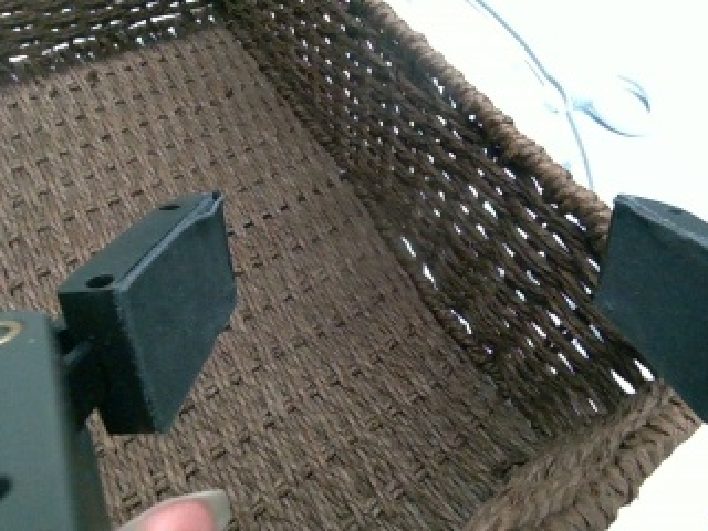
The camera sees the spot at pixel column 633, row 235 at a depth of 9 cm.
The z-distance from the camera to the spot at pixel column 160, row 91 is 32 cm.
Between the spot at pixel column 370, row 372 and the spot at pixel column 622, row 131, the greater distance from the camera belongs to the spot at pixel column 622, row 131.
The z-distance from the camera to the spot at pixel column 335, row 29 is 22 cm.
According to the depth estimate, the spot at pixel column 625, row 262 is 9 cm from the camera.
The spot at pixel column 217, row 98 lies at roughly 32 cm from the camera.
